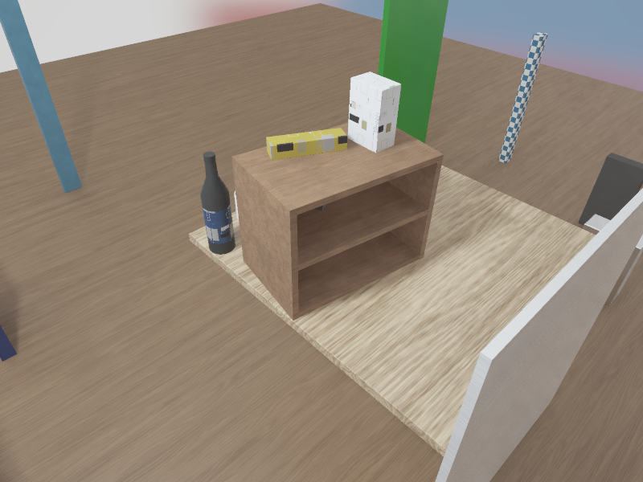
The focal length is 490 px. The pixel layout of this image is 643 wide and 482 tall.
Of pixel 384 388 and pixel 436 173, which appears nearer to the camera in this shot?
pixel 384 388

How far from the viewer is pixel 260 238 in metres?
1.190

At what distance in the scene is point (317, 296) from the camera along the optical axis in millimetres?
1238

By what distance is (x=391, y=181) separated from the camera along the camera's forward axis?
4.492 feet

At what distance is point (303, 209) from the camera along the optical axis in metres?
1.009

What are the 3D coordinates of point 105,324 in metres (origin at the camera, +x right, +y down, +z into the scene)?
(-0.980, 0.378, 2.203)

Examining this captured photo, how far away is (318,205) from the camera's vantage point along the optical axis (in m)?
1.029

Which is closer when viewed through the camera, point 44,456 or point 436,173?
point 436,173

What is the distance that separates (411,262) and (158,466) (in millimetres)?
1151

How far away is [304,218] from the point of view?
1.233 m

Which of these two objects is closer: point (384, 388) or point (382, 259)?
point (384, 388)

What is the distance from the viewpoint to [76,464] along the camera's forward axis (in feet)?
5.581

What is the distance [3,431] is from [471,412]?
177.6 centimetres

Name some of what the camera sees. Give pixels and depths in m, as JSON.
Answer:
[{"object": "box", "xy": [306, 143], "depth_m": 1.148}, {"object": "bottle", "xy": [216, 209], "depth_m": 1.289}]

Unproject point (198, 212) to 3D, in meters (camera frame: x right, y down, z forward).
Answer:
(-0.730, -0.170, 2.889)

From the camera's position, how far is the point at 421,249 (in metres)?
1.363

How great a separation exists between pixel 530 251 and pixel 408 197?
16.33 inches

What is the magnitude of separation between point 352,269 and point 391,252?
0.443 feet
